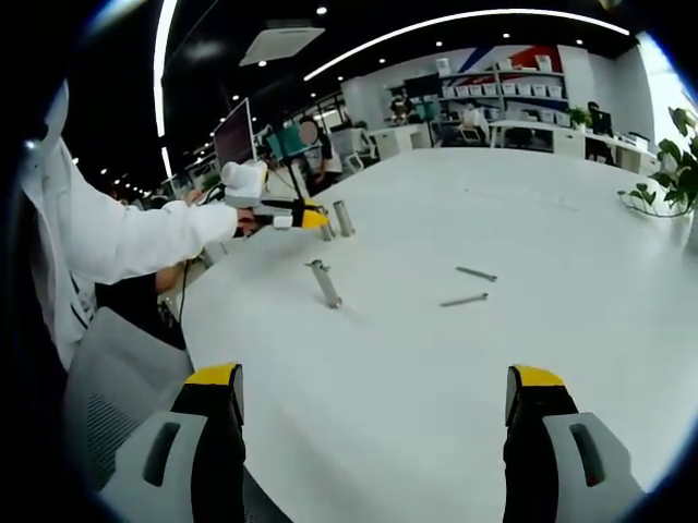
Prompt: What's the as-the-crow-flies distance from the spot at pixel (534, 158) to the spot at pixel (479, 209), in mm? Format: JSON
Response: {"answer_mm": 537}

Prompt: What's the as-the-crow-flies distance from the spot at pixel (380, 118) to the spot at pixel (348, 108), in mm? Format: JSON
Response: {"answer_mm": 868}

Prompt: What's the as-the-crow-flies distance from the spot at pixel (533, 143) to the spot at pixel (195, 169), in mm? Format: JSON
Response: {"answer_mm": 6780}

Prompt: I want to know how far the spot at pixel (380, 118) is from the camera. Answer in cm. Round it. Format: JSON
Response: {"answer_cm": 484}

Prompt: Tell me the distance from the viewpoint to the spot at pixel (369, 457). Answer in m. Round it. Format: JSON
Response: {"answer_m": 0.13}

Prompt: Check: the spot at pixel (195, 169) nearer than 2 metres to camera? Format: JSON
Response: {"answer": false}

